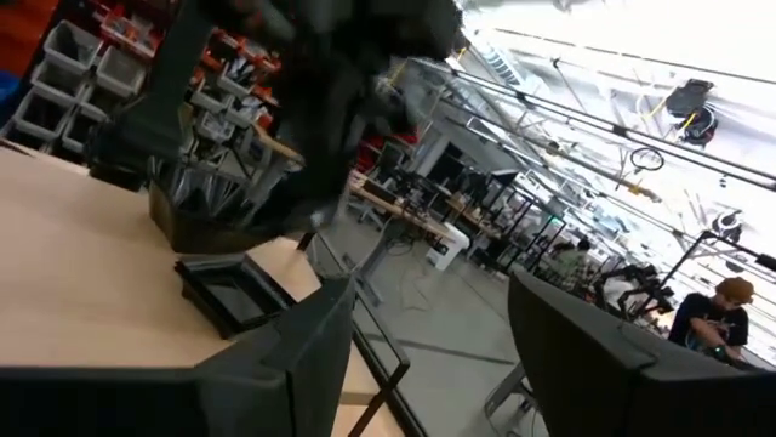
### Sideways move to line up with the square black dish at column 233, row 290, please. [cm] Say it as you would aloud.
left by eleven centimetres

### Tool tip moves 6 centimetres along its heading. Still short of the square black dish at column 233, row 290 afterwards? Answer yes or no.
yes

